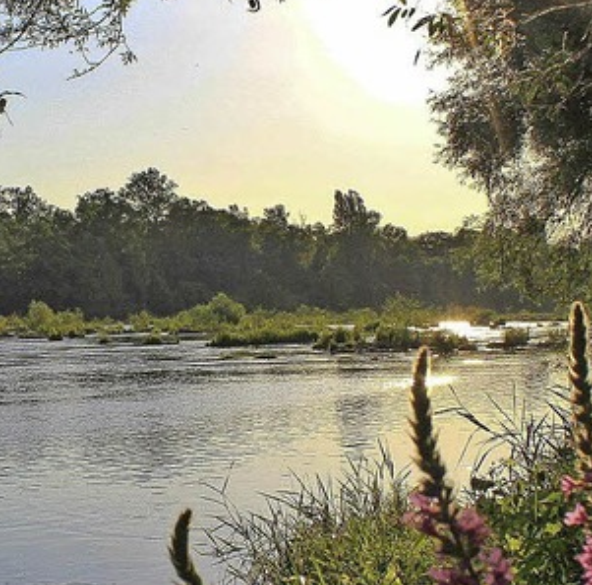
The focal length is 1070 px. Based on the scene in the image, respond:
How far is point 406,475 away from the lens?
977 centimetres

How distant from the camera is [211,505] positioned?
11285 millimetres

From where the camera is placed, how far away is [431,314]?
201ft

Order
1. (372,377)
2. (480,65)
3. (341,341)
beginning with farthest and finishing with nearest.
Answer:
(341,341)
(372,377)
(480,65)

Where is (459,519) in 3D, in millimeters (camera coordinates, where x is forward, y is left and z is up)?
(1312, -199, -276)

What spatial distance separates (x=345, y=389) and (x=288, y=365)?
8318 mm

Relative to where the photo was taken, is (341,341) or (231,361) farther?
(341,341)

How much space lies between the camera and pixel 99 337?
5081 centimetres

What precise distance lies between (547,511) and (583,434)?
3976 mm

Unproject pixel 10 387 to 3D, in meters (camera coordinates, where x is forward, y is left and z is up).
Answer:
(24.94, 6.75, -2.24)

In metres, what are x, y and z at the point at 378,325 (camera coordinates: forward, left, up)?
(44.86, -3.44, -1.41)

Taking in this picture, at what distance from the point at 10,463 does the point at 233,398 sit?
773cm

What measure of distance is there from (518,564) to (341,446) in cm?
1043

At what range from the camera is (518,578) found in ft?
13.8

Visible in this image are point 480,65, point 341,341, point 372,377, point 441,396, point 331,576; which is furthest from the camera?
point 341,341

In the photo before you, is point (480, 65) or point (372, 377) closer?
point (480, 65)

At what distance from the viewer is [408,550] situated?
6.83 m

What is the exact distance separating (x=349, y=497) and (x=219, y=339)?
35.7 m

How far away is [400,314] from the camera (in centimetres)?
5383

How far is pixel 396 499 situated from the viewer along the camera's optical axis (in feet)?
27.5

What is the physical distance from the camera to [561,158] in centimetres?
1465

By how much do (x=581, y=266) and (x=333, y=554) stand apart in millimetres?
8486
